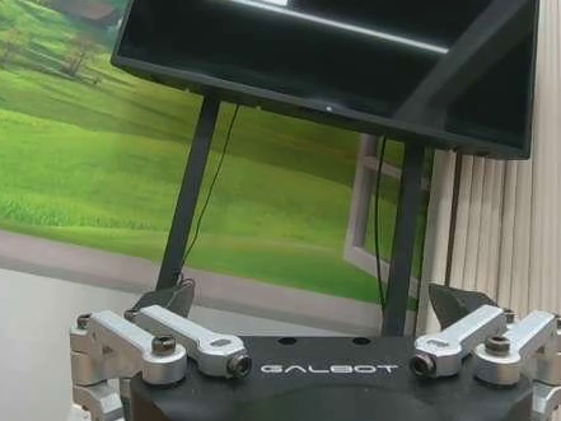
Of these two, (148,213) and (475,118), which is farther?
(148,213)

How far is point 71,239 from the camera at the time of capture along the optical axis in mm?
1158

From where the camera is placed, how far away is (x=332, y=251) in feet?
4.11

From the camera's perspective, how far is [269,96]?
1039 mm

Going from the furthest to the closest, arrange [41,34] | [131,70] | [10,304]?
[41,34]
[10,304]
[131,70]

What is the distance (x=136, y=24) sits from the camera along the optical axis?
103.1 cm

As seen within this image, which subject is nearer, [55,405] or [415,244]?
[55,405]

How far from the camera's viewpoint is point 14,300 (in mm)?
1117

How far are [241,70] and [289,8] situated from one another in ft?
0.61

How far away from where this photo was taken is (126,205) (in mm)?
1191

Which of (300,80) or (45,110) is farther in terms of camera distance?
(45,110)

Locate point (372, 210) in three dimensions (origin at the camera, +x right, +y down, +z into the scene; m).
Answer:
(0.237, 0.000, 1.287)

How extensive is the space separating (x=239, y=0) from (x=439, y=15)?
463 millimetres

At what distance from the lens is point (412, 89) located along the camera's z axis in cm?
108.5

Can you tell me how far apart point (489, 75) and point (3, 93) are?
115.4 centimetres

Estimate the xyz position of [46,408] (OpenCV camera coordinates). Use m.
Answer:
(-0.503, 0.426, 1.092)

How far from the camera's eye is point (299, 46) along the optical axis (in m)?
1.07

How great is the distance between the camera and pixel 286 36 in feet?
3.50

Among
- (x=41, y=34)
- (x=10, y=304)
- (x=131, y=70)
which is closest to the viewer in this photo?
(x=131, y=70)

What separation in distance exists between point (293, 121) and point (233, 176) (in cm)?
21.6

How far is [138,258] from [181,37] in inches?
20.30

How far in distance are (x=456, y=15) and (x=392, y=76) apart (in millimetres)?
230

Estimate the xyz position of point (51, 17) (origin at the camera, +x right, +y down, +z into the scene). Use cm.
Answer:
(-58.5, -49.4, 123.7)
